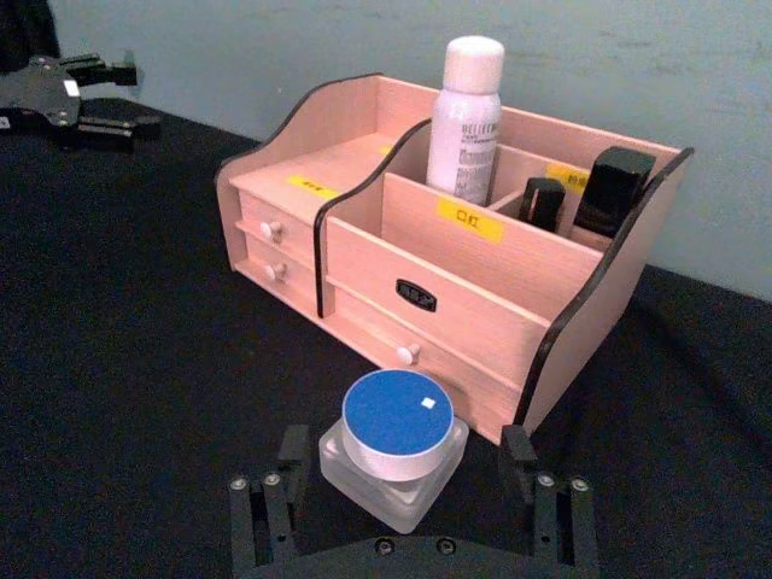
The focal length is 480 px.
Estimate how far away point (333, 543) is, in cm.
23.2
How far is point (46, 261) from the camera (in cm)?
41.5
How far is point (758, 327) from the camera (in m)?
0.373
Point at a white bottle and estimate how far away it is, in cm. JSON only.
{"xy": [467, 107], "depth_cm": 29.0}
